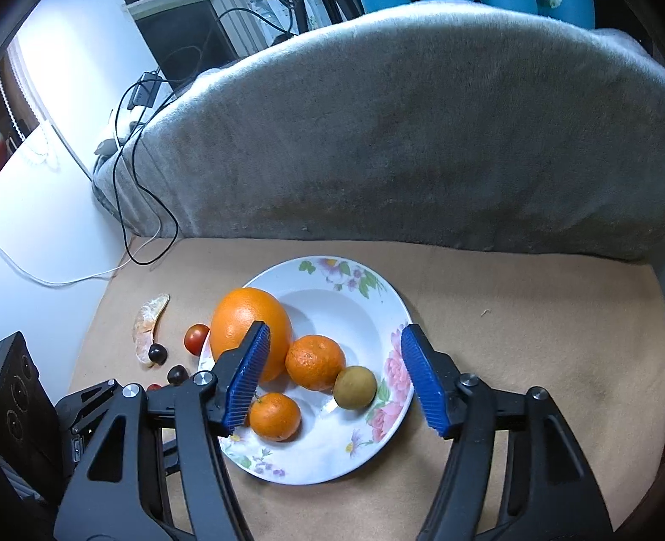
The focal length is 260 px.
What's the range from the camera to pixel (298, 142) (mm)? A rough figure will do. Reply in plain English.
In camera coordinates, pixel (298, 142) has a depth of 171 mm.
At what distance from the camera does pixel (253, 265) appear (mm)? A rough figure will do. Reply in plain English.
The estimated depth of pixel (253, 265) from the camera is 286 mm.
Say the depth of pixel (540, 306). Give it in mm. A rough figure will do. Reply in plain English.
Pixel (540, 306) lies at roughly 151 mm from the camera.
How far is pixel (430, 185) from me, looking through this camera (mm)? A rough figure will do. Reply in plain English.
The photo places pixel (430, 185) at a depth of 166 mm.
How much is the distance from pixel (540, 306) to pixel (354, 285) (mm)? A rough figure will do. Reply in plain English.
The distance separating pixel (540, 306) and pixel (354, 285) is roughly 151 mm.
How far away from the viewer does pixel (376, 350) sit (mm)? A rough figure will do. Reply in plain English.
The scene depth at pixel (376, 350) is 170 mm.
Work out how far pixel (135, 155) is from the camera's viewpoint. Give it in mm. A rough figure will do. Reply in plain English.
Along the camera's viewing axis, pixel (135, 155) is 234 mm out.
